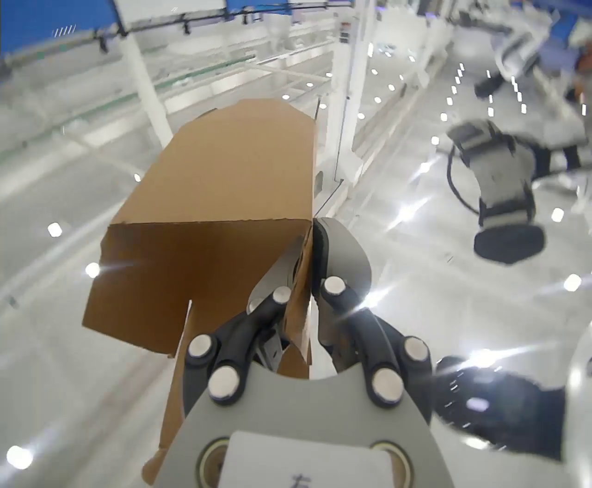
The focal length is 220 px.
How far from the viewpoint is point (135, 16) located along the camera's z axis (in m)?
2.035

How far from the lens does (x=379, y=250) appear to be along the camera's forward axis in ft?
15.720

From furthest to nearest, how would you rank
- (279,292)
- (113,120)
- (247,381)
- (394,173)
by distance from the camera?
(394,173), (113,120), (279,292), (247,381)

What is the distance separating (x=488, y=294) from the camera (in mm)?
3898

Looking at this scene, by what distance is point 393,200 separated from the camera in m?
5.384

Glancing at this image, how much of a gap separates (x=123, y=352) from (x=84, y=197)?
2.881 m

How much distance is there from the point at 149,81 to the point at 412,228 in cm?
516.9

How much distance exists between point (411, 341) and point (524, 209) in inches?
9.02

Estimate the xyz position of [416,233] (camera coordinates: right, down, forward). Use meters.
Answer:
(2.365, -0.028, 4.843)

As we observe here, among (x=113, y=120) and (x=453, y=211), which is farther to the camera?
(x=453, y=211)

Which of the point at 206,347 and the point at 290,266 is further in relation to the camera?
the point at 290,266

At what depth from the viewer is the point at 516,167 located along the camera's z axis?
8.10 inches

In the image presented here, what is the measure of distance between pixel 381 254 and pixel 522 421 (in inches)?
178.52

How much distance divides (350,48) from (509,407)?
5536 millimetres

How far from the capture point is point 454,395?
1.517ft

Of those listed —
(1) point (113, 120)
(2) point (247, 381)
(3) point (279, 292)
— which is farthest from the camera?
(1) point (113, 120)

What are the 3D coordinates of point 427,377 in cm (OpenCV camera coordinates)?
(3.4, 4.1, 6.3)

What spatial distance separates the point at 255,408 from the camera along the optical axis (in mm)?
54

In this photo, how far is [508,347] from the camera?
11.092 ft

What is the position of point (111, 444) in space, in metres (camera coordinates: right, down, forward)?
(-2.788, 2.941, 2.642)

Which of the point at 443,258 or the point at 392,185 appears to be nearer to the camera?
the point at 443,258

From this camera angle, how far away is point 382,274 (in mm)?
4516
